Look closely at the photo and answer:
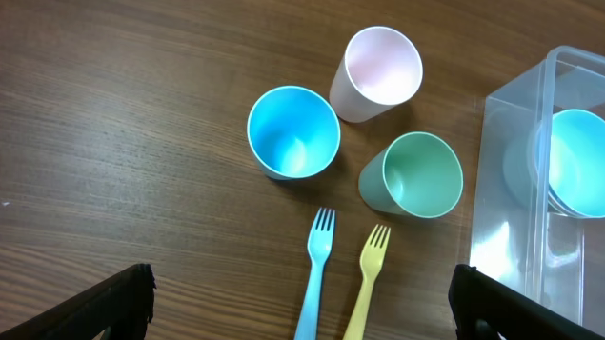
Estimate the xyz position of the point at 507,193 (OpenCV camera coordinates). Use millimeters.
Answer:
(202, 24, 302)

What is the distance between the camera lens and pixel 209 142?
31.9 cm

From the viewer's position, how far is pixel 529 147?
0.288 meters

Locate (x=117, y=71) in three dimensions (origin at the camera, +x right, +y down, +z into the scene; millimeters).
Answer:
(-188, -100, 313)

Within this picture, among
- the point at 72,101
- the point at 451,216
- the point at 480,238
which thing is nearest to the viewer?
the point at 72,101

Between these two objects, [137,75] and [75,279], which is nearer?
[75,279]

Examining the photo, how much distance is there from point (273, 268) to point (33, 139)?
0.256m

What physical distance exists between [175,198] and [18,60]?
200mm

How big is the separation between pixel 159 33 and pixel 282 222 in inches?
9.46

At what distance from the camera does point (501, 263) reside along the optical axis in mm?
286

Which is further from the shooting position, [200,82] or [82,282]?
[200,82]

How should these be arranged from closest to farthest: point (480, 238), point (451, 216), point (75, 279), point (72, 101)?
point (75, 279)
point (72, 101)
point (480, 238)
point (451, 216)

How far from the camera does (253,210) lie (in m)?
0.316

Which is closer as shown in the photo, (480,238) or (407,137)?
(407,137)

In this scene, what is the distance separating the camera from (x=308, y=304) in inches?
11.93

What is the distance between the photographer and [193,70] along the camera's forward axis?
0.330m

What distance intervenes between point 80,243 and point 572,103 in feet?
1.875

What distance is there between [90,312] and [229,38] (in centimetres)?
33.1

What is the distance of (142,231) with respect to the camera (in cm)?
29.1

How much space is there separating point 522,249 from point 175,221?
12.42 inches

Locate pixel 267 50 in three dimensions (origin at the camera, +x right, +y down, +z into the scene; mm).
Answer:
(-40, -137, 352)

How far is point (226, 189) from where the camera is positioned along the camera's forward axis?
0.314 metres

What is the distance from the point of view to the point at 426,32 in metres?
0.404
